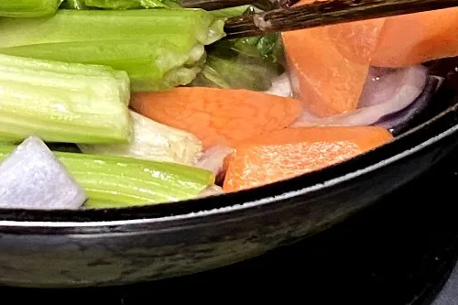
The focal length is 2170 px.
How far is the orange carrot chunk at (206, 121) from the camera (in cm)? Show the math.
Opposite edges: (130, 103), (300, 115)
Real size ≈ 4.4 cm
Size in pixels = √((300 − 130)² + (115 − 103)²) = 170 px
Depth = focal length × real size ÷ size in pixels = 2170 × 4.4 ÷ 170 = 56.2 cm
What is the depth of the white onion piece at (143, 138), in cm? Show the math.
Opposite edges: (80, 147), (197, 163)
Real size ≈ 3.0 cm
Size in pixels = √((197 − 80)² + (163 − 147)²) = 118 px
Depth = focal length × real size ÷ size in pixels = 2170 × 3.0 ÷ 118 = 55.2 cm
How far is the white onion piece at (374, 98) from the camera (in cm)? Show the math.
Opposite edges: (311, 126), (425, 67)
Real size ≈ 3.4 cm
Size in pixels = √((425 − 311)² + (126 − 67)²) = 128 px
Depth = focal length × real size ÷ size in pixels = 2170 × 3.4 ÷ 128 = 57.6 cm
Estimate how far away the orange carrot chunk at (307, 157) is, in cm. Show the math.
Opposite edges: (222, 181), (389, 131)
Real size ≈ 4.4 cm
Size in pixels = √((389 − 222)² + (181 − 131)²) = 174 px
Depth = focal length × real size ÷ size in pixels = 2170 × 4.4 ÷ 174 = 54.9 cm
